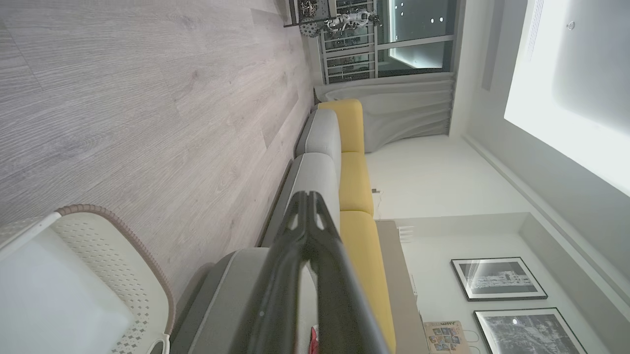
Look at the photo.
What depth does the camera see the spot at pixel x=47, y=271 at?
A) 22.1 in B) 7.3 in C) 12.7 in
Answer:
C
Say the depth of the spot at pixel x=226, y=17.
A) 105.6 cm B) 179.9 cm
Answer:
A
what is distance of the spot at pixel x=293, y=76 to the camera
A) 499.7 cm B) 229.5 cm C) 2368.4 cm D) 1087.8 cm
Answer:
B
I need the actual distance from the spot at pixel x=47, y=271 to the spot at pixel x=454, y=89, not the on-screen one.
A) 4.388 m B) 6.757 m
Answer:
A
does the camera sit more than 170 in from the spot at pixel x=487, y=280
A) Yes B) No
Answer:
B
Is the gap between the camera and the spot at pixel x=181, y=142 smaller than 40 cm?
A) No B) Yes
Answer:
A
